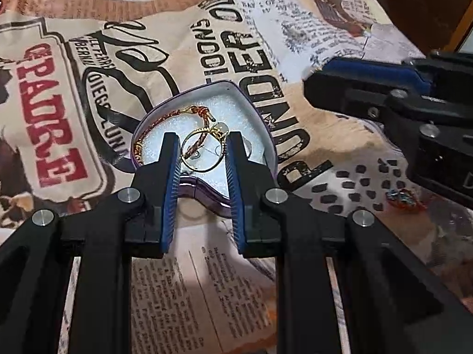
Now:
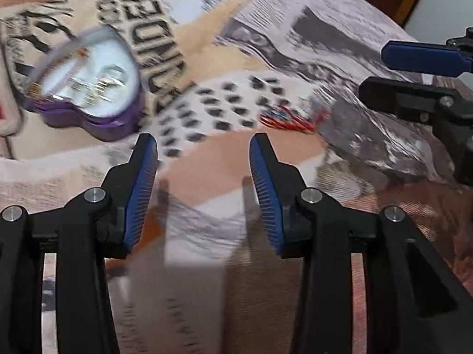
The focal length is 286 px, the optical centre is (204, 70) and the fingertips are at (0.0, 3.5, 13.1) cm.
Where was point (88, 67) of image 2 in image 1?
[206, 130]
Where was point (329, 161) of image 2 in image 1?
[439, 236]
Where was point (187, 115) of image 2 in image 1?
[331, 201]
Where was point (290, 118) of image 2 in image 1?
[409, 201]
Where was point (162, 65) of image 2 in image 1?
[278, 131]
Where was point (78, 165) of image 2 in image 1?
[198, 246]
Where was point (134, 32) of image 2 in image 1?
[244, 86]
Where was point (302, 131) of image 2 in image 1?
[419, 212]
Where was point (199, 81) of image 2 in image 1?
[334, 161]
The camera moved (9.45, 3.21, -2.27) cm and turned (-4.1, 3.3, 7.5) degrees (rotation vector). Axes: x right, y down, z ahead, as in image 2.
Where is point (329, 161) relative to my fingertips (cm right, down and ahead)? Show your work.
Same point in image 1: (439, 236)
Lens distortion: too large to triangulate
Depth by eye ≈ 16.7 cm
Right of the camera ≈ 8.1 cm
Down from the camera ≈ 6.0 cm
Offset = (right, down, depth) - fingertips = (8.1, 6.0, 16.7) - (0.0, 3.5, 13.1) = (8.1, 2.5, 3.6) cm
Would closing now pinch that exact spot? no
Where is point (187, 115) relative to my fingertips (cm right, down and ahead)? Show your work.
Same point in image 1: (331, 201)
Lens distortion: too large to triangulate
Depth by eye ≈ 19.4 cm
Right of the camera = (x - centre x) · depth / focal length = (187 - 204) · 19.4 / 286 = -1.2 cm
Down from the camera = (y - centre y) · depth / focal length = (115 - 70) · 19.4 / 286 = 3.1 cm
Offset = (right, down, depth) - fingertips = (-1.2, 3.1, 19.4) - (0.0, 3.5, 13.1) = (-1.2, -0.4, 6.3) cm
Would closing now pinch that exact spot? no
